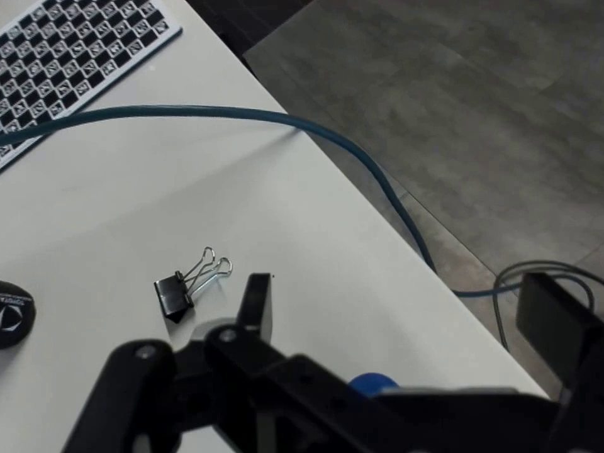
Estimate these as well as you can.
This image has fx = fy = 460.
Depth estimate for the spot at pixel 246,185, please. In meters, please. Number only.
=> 0.38
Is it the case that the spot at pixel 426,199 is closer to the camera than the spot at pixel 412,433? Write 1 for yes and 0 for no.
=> 0
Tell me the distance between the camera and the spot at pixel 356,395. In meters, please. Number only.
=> 0.09
